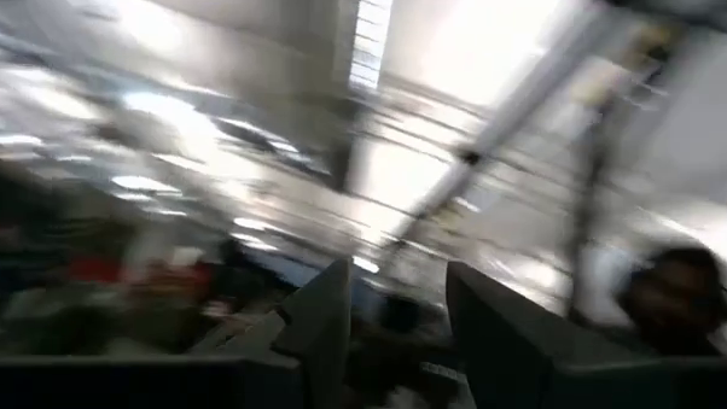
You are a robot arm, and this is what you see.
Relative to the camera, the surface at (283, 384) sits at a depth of 4.8 cm.
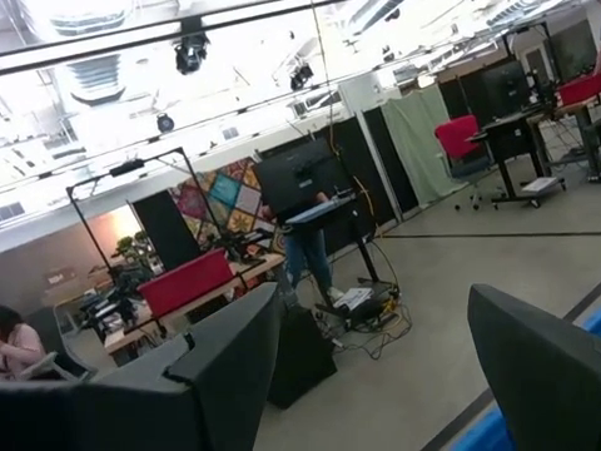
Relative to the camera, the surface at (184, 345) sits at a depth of 7.3 cm.
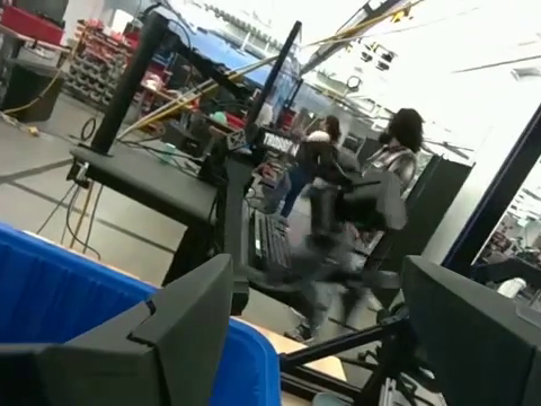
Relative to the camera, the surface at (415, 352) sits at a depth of 66.2 cm.
